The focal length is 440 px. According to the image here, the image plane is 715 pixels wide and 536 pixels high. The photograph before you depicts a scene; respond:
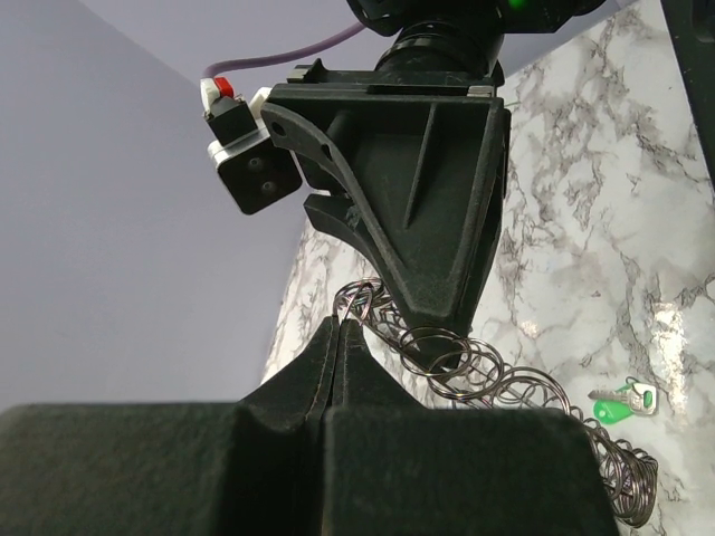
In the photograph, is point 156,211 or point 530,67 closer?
point 530,67

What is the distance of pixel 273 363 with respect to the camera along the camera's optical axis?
0.816 meters

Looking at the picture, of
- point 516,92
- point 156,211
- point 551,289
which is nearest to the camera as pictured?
point 551,289

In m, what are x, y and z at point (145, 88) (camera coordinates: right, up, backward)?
(-0.396, 0.340, -0.799)

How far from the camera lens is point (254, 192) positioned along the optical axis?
0.250 meters

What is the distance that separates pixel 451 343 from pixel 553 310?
34.0 centimetres

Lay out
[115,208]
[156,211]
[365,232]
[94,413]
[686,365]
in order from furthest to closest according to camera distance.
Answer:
[156,211], [115,208], [686,365], [365,232], [94,413]

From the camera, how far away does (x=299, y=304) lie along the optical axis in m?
0.842

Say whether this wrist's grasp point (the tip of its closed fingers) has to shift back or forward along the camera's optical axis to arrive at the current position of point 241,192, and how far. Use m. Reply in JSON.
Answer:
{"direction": "forward", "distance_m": 0.097}

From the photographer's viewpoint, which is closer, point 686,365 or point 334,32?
point 686,365

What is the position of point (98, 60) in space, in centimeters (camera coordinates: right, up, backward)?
(-45.2, 36.8, -74.8)

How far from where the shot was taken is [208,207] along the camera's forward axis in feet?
2.738

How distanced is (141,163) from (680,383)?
31.98 inches

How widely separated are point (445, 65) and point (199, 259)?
2.252 feet

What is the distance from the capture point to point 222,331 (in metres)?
0.796

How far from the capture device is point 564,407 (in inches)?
15.58

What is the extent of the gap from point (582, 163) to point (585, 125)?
0.196 feet

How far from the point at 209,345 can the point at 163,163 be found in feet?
1.114

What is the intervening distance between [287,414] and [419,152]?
0.124m

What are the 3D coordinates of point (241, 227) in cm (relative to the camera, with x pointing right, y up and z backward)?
(-23.8, 9.2, -87.8)

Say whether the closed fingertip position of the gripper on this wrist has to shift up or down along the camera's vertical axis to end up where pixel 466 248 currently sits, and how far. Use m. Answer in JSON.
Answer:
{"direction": "up", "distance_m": 0.027}

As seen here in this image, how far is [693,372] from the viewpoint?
343 mm

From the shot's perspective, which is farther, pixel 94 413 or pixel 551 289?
pixel 551 289

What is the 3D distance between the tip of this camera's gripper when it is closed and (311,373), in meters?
0.055

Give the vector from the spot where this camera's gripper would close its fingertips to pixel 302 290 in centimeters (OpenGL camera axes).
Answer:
(-10.8, -1.6, -70.9)

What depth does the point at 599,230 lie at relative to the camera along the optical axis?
458mm

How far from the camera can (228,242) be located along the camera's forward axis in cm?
84.8
